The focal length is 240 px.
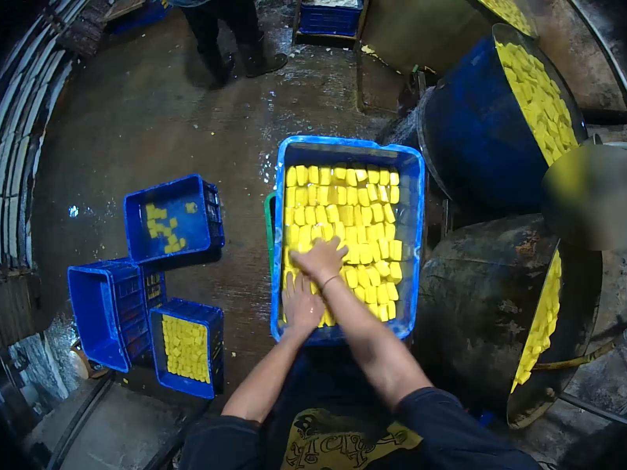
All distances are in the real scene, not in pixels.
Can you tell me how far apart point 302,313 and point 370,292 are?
0.213m

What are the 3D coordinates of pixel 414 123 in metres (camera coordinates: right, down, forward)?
(0.362, -0.410, 0.763)

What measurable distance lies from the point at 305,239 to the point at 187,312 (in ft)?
2.956

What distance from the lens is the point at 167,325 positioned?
1.119m

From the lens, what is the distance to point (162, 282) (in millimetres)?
1210

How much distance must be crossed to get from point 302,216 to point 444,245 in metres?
0.457

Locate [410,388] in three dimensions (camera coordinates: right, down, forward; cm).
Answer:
(12.7, 20.7, 25.8)

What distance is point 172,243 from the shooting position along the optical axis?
3.806ft

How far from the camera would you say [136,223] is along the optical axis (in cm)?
107.2

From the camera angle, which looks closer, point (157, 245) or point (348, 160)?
point (348, 160)

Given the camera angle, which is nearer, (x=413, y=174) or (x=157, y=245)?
(x=413, y=174)

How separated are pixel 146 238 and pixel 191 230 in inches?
11.44

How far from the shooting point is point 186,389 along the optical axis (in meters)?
1.003

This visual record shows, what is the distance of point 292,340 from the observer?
442 mm

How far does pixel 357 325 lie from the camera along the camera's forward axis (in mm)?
357

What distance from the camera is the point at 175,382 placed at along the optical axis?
1.032 m

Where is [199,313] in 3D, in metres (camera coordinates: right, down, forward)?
(-0.622, 0.418, 1.160)

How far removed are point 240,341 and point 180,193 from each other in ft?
2.950

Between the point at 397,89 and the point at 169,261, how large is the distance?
168.5 centimetres

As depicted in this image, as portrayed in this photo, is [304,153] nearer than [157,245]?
Yes

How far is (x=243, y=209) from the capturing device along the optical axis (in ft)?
4.241
